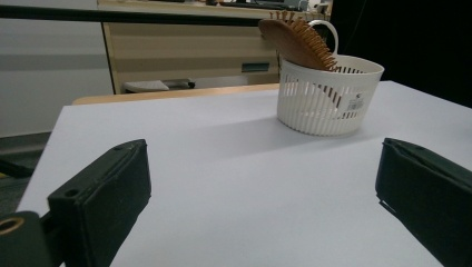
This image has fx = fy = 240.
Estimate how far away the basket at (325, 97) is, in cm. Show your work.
True size ≈ 14.3 cm
Edges: (281, 62), (368, 102)
Size in the image = √((368 - 281)² + (102 - 62)²) = 96 px
Distance = focal length × true size / size in the image = 240 × 14.3 / 96 = 35.8 cm
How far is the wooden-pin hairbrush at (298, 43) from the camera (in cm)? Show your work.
True size ≈ 9.1 cm
Edges: (276, 18), (322, 69)
Size in the image = √((322 - 276)² + (69 - 18)²) = 69 px
Distance = focal length × true size / size in the image = 240 × 9.1 / 69 = 31.7 cm
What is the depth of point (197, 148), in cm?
32.1
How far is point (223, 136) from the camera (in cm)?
35.3
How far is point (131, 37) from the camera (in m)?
1.30
